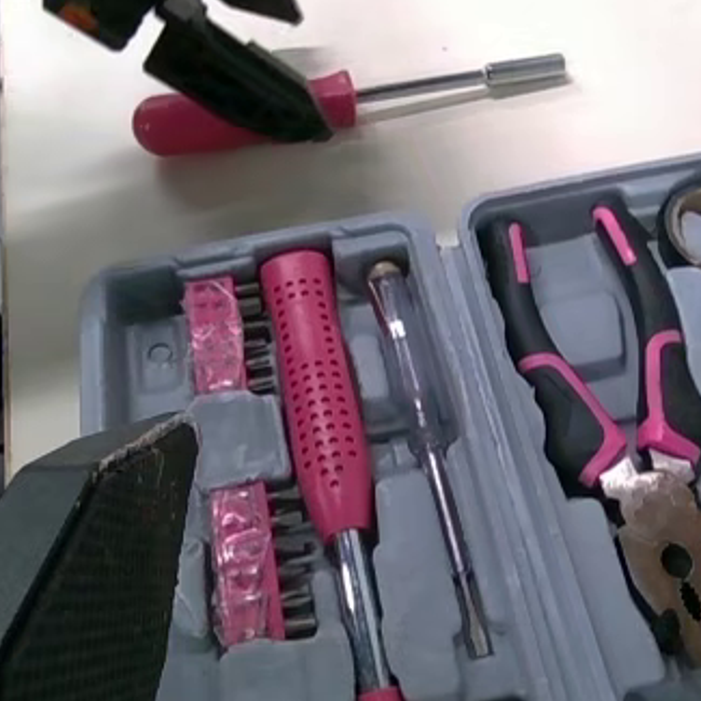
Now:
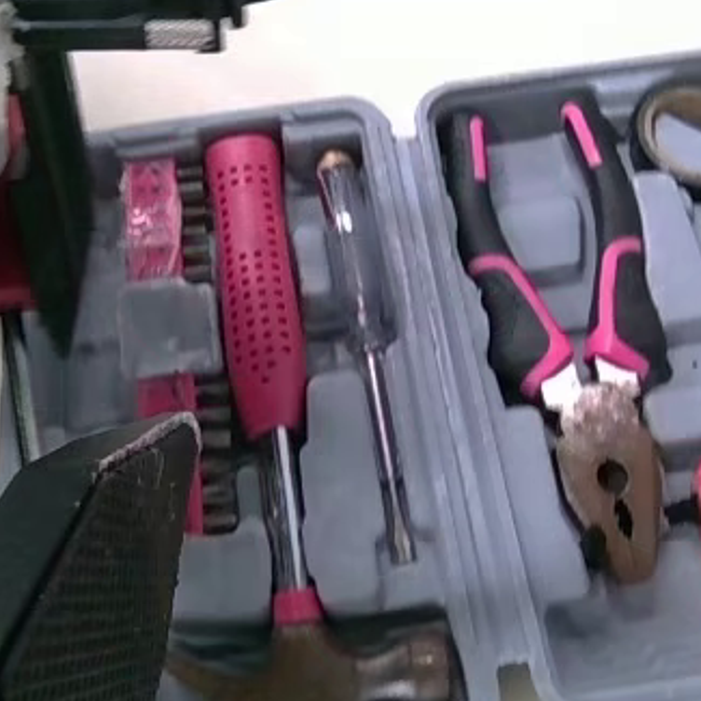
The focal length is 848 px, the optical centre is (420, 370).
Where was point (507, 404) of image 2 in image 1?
[569, 496]
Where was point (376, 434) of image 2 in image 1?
[443, 530]
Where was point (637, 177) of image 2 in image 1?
[670, 272]
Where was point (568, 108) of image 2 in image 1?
[599, 211]
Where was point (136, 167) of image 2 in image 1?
[197, 285]
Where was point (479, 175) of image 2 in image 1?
[522, 278]
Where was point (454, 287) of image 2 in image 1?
[508, 386]
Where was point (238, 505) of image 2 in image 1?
[316, 608]
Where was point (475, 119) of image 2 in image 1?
[513, 225]
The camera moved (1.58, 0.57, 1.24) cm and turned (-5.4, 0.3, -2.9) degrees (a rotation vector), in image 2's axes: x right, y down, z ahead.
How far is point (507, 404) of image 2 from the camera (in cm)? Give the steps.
Same point in image 1: (569, 496)
Lens distortion: small
Without the rotation = (569, 496) rotated by (5.4, -0.3, 2.9) degrees = (558, 422)
Parallax in x = 558 - 507 = 51 px
Pixels from centre = 558 - 420 = 138 px
Depth = (focal length * move right - pixels from centre * move ahead) / parallax = (848 * 1.58 - 138 * 1.24) / 51 = (1339.84 - 171.12) / 51 = 1168.72 / 51 = 22.9 cm
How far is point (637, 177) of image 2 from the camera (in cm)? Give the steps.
Same point in image 1: (670, 272)
Lens distortion: small
Without the rotation = (670, 272) rotated by (5.4, -0.3, 2.9) degrees = (676, 203)
Parallax in x = 676 - 637 = 39 px
Pixels from centre = 676 - 420 = 256 px
Depth = (focal length * move right - pixels from centre * move ahead) / parallax = (848 * 1.58 - 256 * 1.24) / 39 = (1339.84 - 317.44) / 39 = 1022.4 / 39 = 26.2 cm
